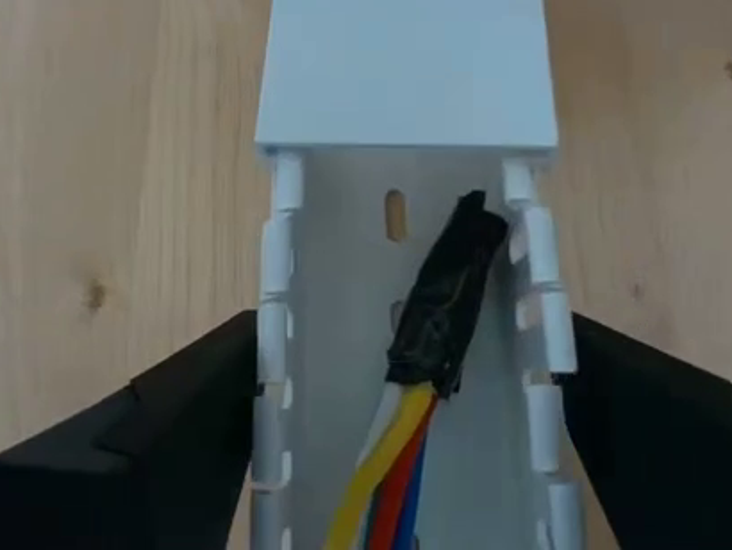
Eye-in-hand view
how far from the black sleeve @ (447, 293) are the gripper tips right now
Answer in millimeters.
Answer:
10 mm.
